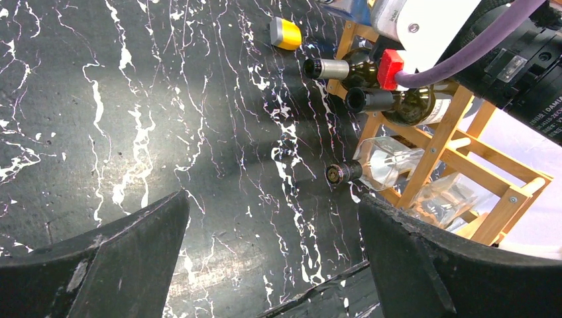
In this image, how far are the gripper's fingertips from the rack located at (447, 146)? 329 mm
left or right of the gripper, the bottle located at (383, 163)? right
Forward gap along the approach axis between gripper tips and the bottle located at (383, 163)? 182 mm
